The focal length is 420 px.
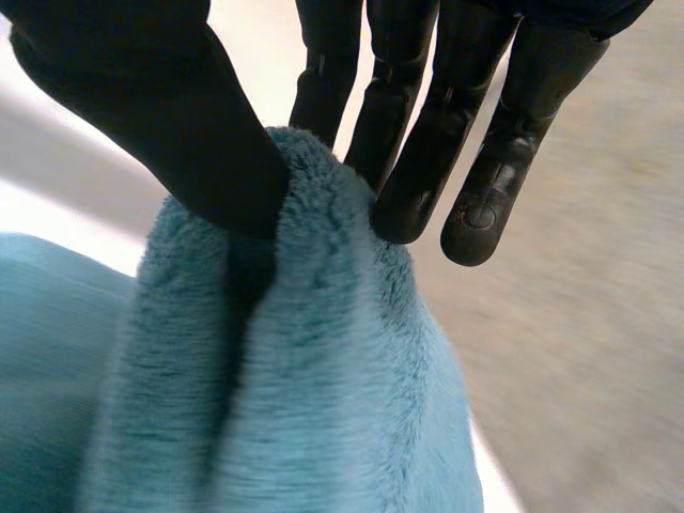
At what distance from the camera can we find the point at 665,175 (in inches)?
22.58

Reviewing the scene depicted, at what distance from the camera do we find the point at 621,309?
1.809 feet

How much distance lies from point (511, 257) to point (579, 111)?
0.264 m

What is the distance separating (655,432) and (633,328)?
0.123 m

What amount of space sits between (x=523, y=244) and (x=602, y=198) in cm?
12.6

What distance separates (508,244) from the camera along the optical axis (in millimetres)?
672

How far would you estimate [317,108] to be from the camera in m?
0.149

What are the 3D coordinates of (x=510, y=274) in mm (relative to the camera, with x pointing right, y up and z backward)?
(268, -33, -654)

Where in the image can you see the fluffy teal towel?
[299,375]

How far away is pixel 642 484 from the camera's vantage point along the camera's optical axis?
1.580 feet

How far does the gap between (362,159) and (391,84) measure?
0.027 meters

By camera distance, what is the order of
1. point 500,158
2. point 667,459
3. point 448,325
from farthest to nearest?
1. point 448,325
2. point 667,459
3. point 500,158

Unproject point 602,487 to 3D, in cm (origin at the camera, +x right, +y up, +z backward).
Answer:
(31.7, -28.2, -50.1)

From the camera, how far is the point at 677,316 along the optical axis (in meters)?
0.515

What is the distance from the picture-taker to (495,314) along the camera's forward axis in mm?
646

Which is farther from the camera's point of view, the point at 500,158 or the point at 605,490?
the point at 605,490

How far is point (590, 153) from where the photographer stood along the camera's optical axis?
64.3 cm

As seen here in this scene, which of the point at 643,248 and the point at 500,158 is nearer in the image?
the point at 500,158
